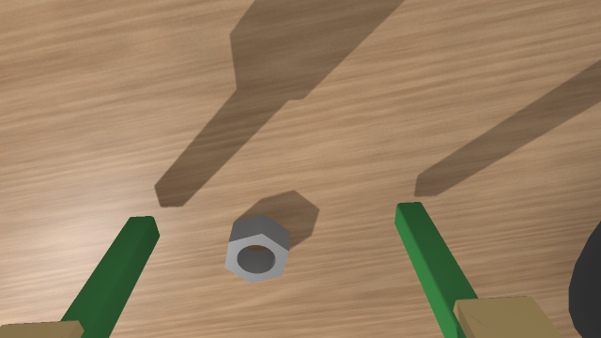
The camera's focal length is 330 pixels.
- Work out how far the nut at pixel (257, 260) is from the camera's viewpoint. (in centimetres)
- 15.5 centimetres
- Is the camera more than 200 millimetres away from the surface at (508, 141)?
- no
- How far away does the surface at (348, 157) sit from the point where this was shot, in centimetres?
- 13.6 centimetres
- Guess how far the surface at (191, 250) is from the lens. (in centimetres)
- 15.8 centimetres
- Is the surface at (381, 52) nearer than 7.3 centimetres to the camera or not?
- no
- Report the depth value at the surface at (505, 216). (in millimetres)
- 152 millimetres
